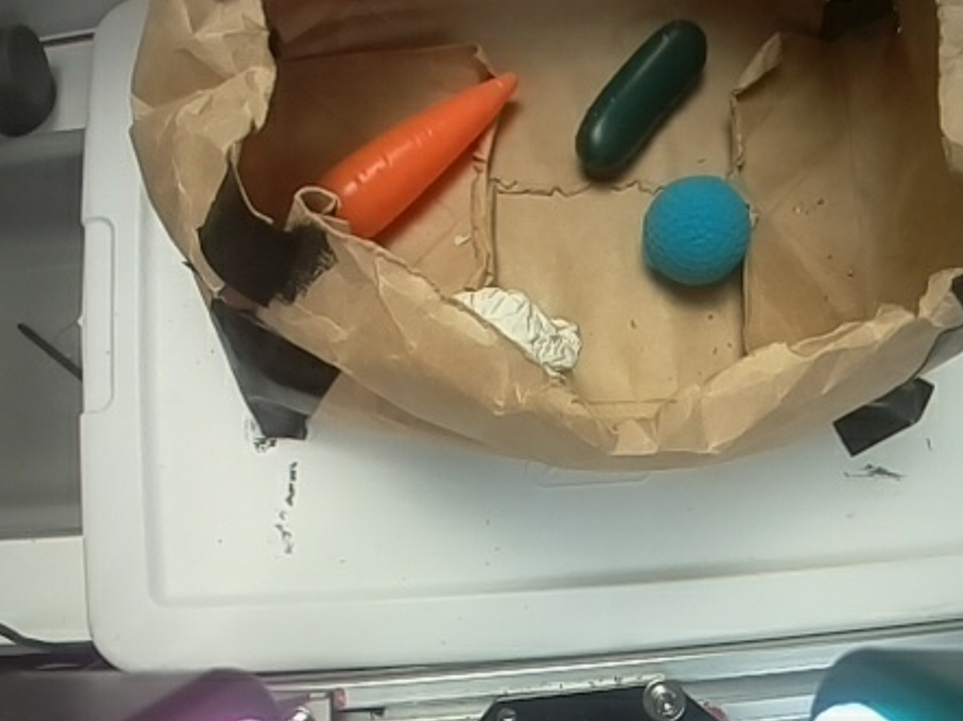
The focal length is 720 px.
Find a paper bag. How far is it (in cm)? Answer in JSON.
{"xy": [510, 377], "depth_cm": 16.6}
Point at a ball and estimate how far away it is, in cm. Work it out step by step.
Position in the image: (700, 234)
Edges: (696, 177), (696, 286)
Size in the image = 286 - 177 = 109 px
Physical size ≈ 4.1 cm
Distance = focal length * physical size / size in the image = 720 * 4.1 / 109 = 27.1 cm
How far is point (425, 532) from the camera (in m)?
0.283
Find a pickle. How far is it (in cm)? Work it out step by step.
Position in the image: (643, 96)
Edges: (580, 169), (700, 28)
Size in the image = sqrt((700 - 580)^2 + (169 - 28)^2) = 185 px
Physical size ≈ 7.5 cm
Distance = focal length * physical size / size in the image = 720 * 7.5 / 185 = 29.2 cm
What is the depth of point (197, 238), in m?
0.174
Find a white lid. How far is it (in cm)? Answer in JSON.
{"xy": [578, 545], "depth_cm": 28.4}
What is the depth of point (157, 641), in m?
0.280
